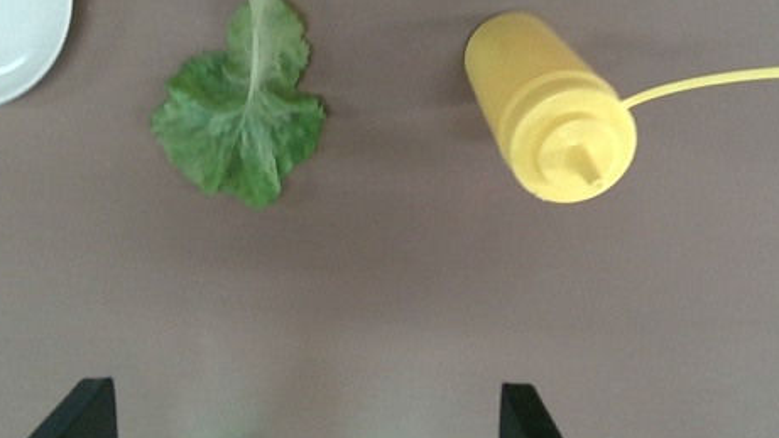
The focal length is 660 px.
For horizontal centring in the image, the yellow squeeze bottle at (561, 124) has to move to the left.
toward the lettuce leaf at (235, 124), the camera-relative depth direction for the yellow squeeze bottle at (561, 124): farther
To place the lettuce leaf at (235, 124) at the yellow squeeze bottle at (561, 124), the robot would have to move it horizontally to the right in the image.
